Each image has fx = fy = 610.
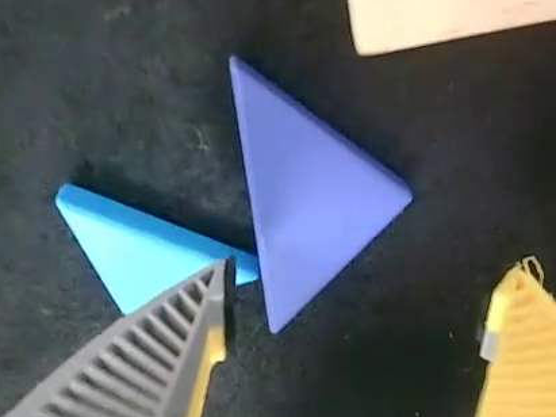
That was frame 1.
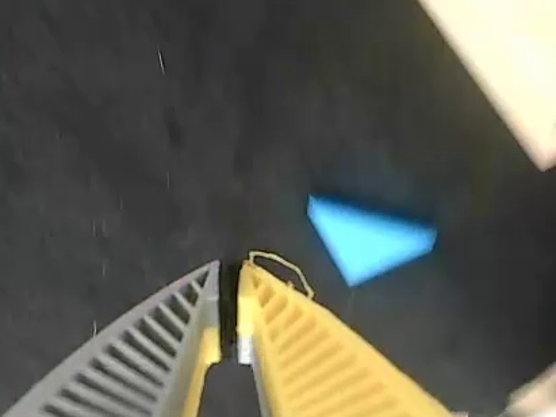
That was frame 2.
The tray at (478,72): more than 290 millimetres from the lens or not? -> no
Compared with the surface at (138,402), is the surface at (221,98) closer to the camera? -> no
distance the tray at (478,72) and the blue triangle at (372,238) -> Just about 70 millimetres.
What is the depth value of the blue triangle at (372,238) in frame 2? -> It's about 232 millimetres away.
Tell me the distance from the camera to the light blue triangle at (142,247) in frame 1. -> Roughly 132 millimetres.
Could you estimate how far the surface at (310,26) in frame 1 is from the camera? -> That's 117 millimetres.
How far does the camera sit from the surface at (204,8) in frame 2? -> Looks like 200 millimetres.
